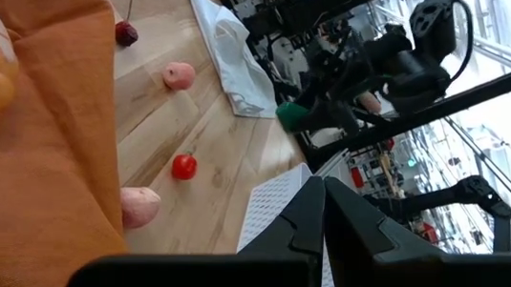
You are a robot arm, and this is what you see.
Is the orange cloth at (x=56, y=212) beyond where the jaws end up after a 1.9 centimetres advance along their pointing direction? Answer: Yes.
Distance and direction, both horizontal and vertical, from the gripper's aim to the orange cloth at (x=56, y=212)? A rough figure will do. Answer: Left: 13 centimetres, down: 3 centimetres.
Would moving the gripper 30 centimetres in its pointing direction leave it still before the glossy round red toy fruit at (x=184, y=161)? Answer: No.
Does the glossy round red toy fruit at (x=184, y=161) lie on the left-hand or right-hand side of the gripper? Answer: Left.
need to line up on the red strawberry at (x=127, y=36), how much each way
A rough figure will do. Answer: Left: 17 centimetres, up: 5 centimetres.
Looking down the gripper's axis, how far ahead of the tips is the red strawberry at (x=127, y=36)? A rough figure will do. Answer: 21 centimetres.
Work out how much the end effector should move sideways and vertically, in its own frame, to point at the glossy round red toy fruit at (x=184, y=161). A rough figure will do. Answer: Left: 12 centimetres, down: 7 centimetres.
